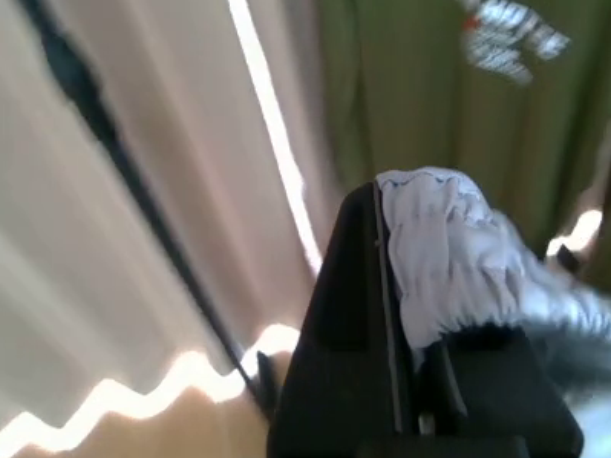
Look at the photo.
1. I need the actual distance from point (225,134) to point (45,135), not the on-screen one. Measure in inches. A rough figure will do.
About 9 in.
2. Length of the straight line joining point (83,210) and point (190,229)? Measure in inches. A rough figure will do.
About 6 in.
3. Can you tell how far point (45,135) is from the camera? Measure in inches. A rough figure will do.
About 27 in.
4. Next, the distance between point (216,176) and point (374,20). Measure in inches. A rough figure will do.
About 14 in.
5. Quick one: depth of point (83,210)? Measure in inches. A rough figure will do.
About 31 in.
6. Check which of point (135,95) and point (216,176) is farther from the camera.
Point (216,176).
7. What distance separates point (374,20) from the camera? Measure in inches. A rough figure will do.
About 22 in.
8. Camera-wise, point (225,134) or point (190,229), which is closer?
Point (225,134).
